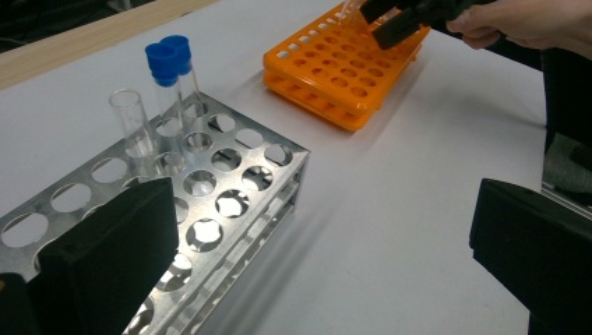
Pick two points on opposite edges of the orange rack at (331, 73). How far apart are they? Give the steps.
Actual size ≈ 12.3 cm
Edge pixels: (297, 34), (394, 82)
Size in pixels = √((394 - 297)² + (82 - 34)²) = 108 px
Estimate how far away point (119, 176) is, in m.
0.180
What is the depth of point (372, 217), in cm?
26.9
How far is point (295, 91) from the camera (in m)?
0.326
